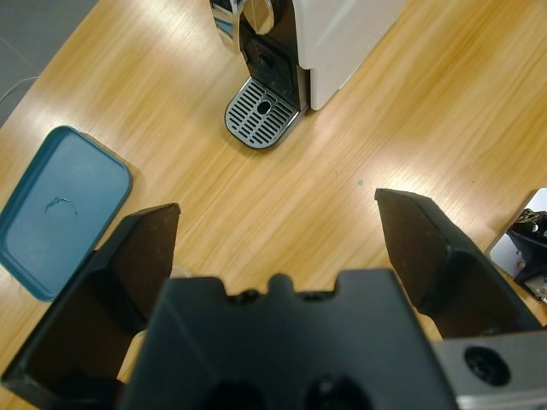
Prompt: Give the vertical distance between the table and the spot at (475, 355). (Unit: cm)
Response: 28.3 centimetres

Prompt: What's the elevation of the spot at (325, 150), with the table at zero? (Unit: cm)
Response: 0.0 centimetres

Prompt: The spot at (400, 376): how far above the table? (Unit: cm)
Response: 29.4 centimetres

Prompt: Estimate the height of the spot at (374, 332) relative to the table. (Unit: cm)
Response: 28.8 centimetres

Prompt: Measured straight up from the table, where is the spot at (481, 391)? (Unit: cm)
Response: 29.0 centimetres

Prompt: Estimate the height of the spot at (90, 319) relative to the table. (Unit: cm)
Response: 27.2 centimetres

